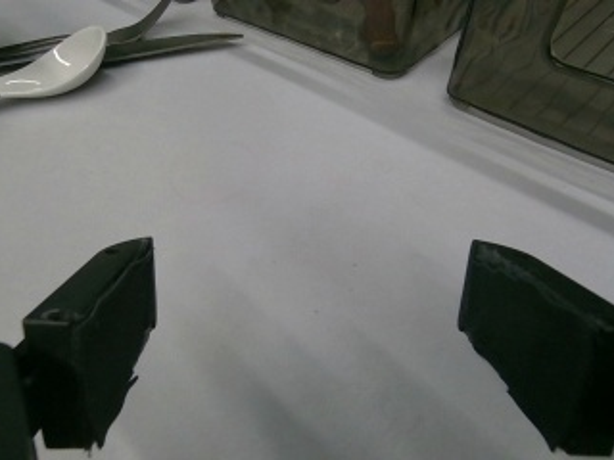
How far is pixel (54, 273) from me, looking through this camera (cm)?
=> 15.1 cm
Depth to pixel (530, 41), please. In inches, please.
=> 6.3 in
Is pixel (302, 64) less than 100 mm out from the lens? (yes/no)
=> no
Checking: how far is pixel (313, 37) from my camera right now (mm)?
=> 230 mm
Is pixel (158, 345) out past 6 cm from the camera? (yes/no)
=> yes
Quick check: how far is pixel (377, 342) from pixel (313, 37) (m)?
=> 0.174 m
